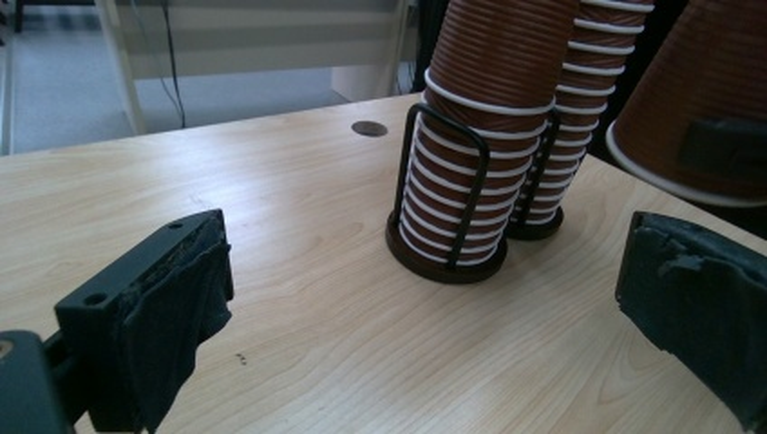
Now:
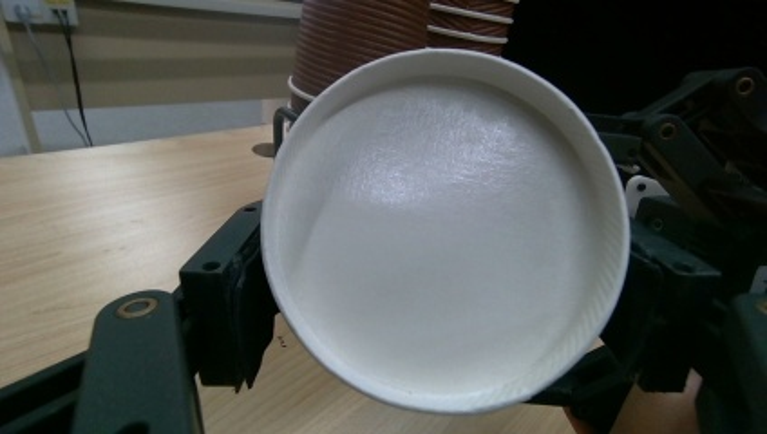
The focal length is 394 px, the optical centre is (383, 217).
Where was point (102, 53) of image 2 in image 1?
[192, 23]
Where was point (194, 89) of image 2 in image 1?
[272, 57]
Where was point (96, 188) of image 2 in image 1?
[225, 165]
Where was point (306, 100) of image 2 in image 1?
[448, 99]
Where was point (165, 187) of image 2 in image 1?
[282, 165]
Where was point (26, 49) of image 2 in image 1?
[131, 22]
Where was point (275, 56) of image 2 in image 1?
[350, 24]
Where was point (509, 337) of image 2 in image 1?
hidden
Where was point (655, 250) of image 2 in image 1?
on the gripper
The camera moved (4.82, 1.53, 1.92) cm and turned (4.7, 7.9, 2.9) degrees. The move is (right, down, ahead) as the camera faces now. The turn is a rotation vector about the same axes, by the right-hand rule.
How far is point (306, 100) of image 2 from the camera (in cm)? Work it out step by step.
Same point in image 1: (448, 99)
Lens distortion: small
Without the rotation = (448, 99) rotated by (-4.7, -7.9, -2.9) degrees = (387, 133)
Parallax in x = 387 - 306 = 81 px
Pixels from centre = 387 - 383 = 4 px
Depth = (focal length * move right - pixels from centre * move ahead) / parallax = (394 * 4.82 - 4 * 1.92) / 81 = (1899.08 - 7.68) / 81 = 1891.4 / 81 = 23.4 cm
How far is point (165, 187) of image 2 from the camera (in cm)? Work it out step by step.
Same point in image 1: (282, 165)
Lens distortion: small
Without the rotation = (282, 165) rotated by (-4.7, -7.9, -2.9) degrees = (221, 203)
Parallax in x = 221 - 165 = 56 px
Pixels from centre = 221 - 383 = -162 px
Depth = (focal length * move right - pixels from centre * move ahead) / parallax = (394 * 4.82 - (-162) * 1.92) / 56 = (1899.08 - (-311.04)) / 56 = 2210.12 / 56 = 39.5 cm
